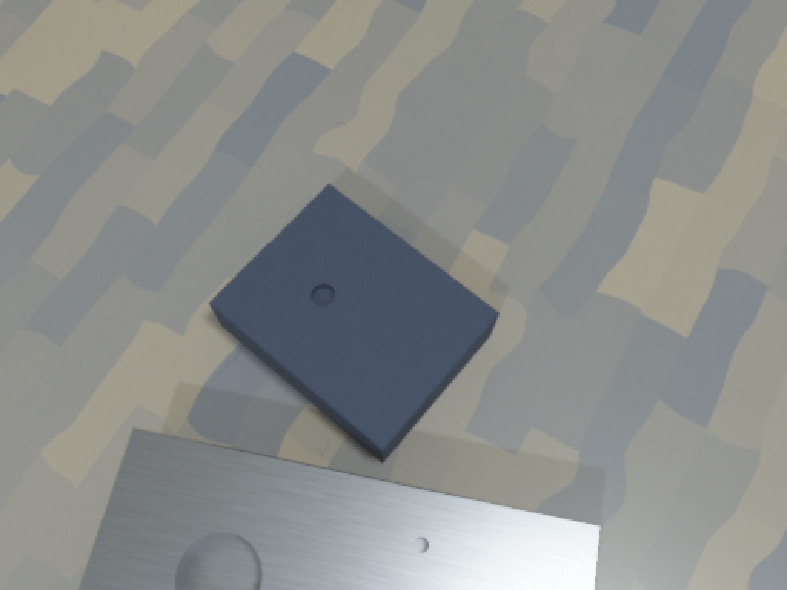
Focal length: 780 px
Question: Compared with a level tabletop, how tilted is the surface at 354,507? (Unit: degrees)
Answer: 0°

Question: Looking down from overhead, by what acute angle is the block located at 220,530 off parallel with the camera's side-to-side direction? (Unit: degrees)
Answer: 12°

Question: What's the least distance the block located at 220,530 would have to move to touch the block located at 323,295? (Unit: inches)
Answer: 0.3 inches

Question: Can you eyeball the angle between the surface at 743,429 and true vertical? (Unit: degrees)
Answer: 90°

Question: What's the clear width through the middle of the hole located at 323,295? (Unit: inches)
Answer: 0.3 inches

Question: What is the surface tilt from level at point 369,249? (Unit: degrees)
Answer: 0°

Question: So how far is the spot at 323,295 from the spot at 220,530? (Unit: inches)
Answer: 3.0 inches

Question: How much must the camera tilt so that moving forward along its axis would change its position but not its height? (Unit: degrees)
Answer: 68°

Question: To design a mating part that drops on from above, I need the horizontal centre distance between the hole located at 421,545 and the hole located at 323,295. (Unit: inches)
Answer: 3.2 inches

